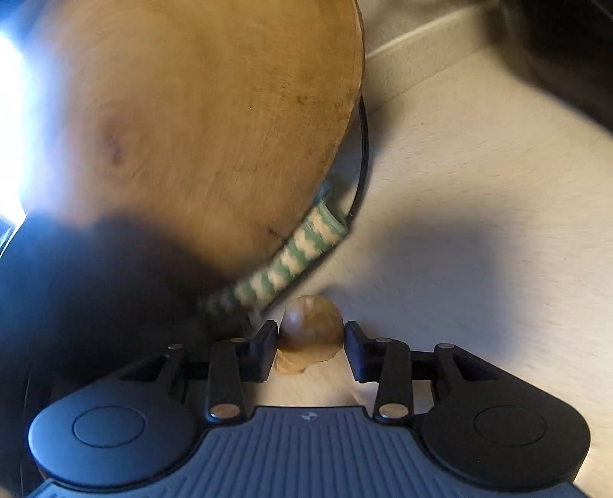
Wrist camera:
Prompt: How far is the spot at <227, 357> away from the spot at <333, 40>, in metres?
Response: Straight line: 0.165 metres.

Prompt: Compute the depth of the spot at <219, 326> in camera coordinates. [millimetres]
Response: I'd estimate 208 millimetres.

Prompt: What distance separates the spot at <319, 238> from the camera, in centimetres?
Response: 19.8 centimetres or so.

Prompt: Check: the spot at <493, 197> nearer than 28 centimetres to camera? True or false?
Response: True

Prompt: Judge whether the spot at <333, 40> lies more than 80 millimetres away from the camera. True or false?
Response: True

